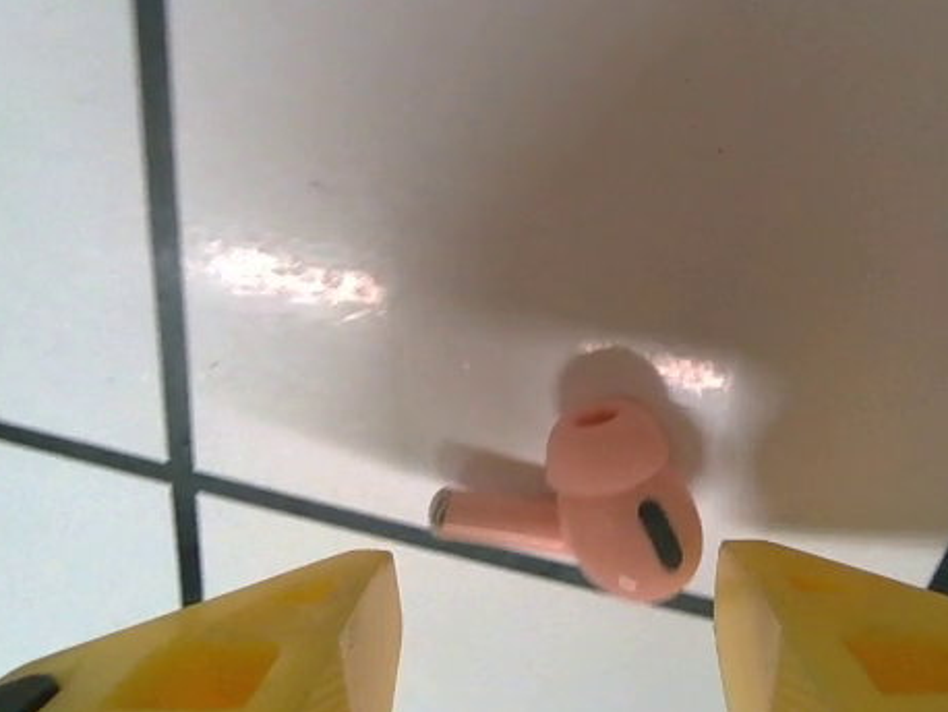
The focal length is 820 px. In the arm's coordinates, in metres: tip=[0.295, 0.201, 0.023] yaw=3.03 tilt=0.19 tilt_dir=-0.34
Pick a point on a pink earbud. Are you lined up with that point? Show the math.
Pink earbud: at (621, 510)
Going straight down, the gripper lands at: (564, 539)
Error right in the image ~ 0.008 m
Error up in the image ~ 0.011 m
Image right, in the arm's axes = (cos(yaw), sin(yaw)) = (cos(3.03), sin(3.03)) = (-0.994, 0.111)
Image up, in the arm's axes = (-sin(yaw), cos(yaw)) = (-0.111, -0.994)
Move = error right * image right + error up * image up = 0.008 * (-0.994, 0.111) + 0.011 * (-0.111, -0.994) = (-0.009, -0.010) m
New position = tip + move = (0.295, 0.201) + (-0.009, -0.010) = (0.286, 0.191) m
Distance to move = sqrt((-0.009)**2 + (-0.010)**2) = 0.013 m
Lined up (within 0.02 m)? 0.013 < 0.02, so yes
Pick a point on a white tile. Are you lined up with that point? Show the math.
White tile: at (13, 313)
Going straight down, the gripper lands at: (564, 539)
Error right in the image ~ -0.072 m
Error up in the image ~ 0.025 m
Image right, in the arm's axes = (cos(yaw), sin(yaw)) = (cos(3.03), sin(3.03)) = (-0.994, 0.111)
Image up, in the arm's axes = (-sin(yaw), cos(yaw)) = (-0.111, -0.994)
Move = error right * image right + error up * image up = -0.072 * (-0.994, 0.111) + 0.025 * (-0.111, -0.994) = (0.069, -0.033) m
New position = tip + move = (0.295, 0.201) + (0.069, -0.033) = (0.364, 0.168) m
Distance to move = sqrt(0.069**2 + (-0.033)**2) = 0.076 m
Lined up (within 0.02 m)? 0.076 >= 0.02, so no
